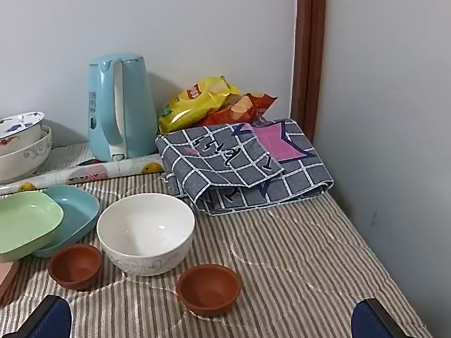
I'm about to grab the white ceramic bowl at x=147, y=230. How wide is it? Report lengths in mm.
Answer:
Approx. 119 mm
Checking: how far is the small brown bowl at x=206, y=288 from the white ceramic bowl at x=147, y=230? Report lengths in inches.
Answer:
Approx. 5 in
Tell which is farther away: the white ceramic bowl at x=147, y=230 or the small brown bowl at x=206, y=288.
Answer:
The white ceramic bowl
